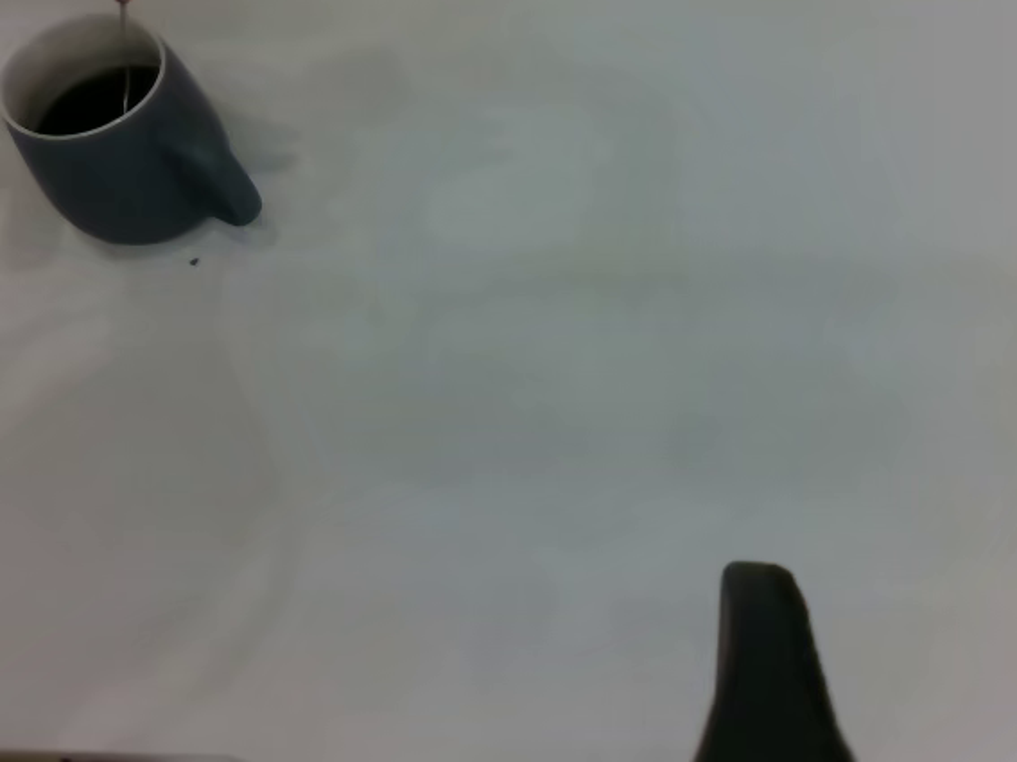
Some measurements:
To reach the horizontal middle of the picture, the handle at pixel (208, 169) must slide right.
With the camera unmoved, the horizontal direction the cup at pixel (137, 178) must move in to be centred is right.
